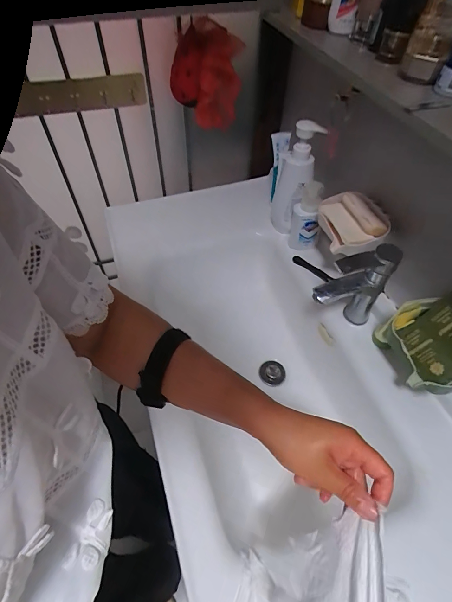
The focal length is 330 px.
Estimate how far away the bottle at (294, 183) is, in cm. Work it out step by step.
Opposite edges: (310, 120), (276, 230)
True span ≈ 24.4 cm
Span in pixels = √((310 − 276)² + (230 − 120)²) = 115 px
Depth = focal length × true span ÷ span in pixels = 330 × 24.4 ÷ 115 = 70.0 cm
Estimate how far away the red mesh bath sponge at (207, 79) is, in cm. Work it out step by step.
Opposite edges: (219, 24), (199, 126)
True span ≈ 20.3 cm
Span in pixels = √((219 − 199)² + (126 − 24)²) = 104 px
Depth = focal length × true span ÷ span in pixels = 330 × 20.3 ÷ 104 = 64.4 cm
